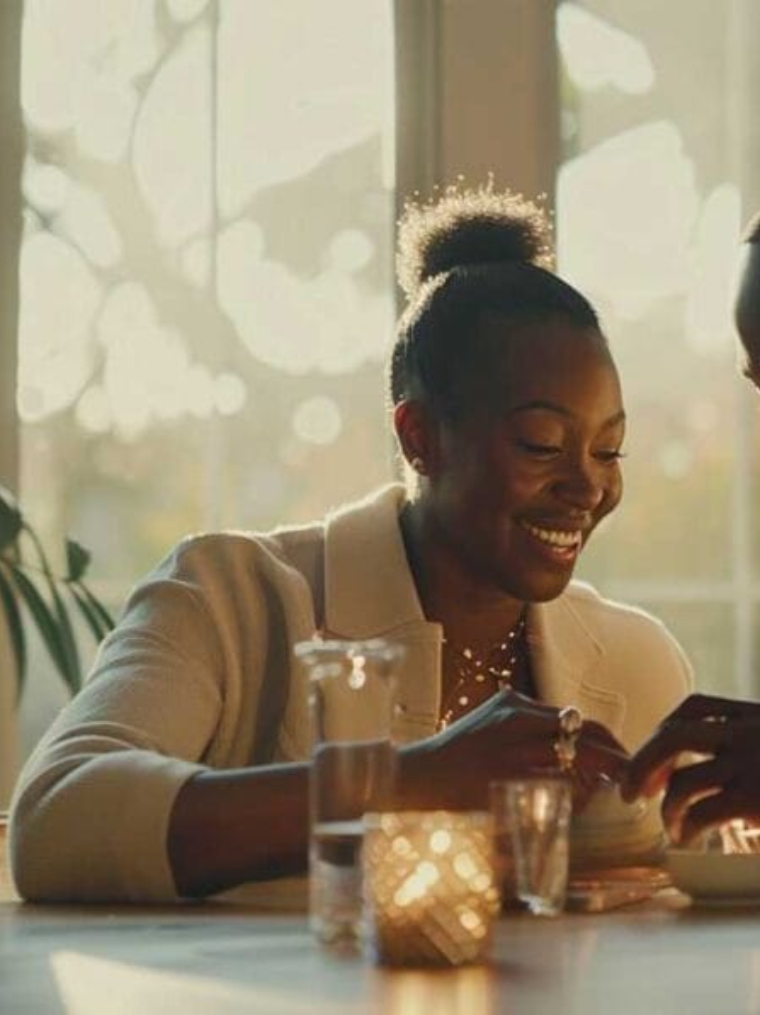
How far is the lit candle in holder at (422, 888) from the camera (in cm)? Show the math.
Endpoints: (431, 811), (431, 967)
True span ≈ 9.4 cm
Span in the image = 967 − 811 = 156 px
Focal length ≈ 2270 px
Distance from the camera = focal length × true span ÷ span in the image = 2270 × 9.4 ÷ 156 = 136.8 cm
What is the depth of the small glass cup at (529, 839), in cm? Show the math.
Endpoints: (533, 778), (533, 915)
True span ≈ 10.1 cm
Span in the image = 915 − 778 = 137 px
Distance from the camera = focal length × true span ÷ span in the image = 2270 × 10.1 ÷ 137 = 167.4 cm
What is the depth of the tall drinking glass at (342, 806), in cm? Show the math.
Endpoints: (348, 640), (348, 946)
True span ≈ 19.5 cm
Span in the image = 946 − 640 = 306 px
Distance from the camera = focal length × true span ÷ span in the image = 2270 × 19.5 ÷ 306 = 144.7 cm
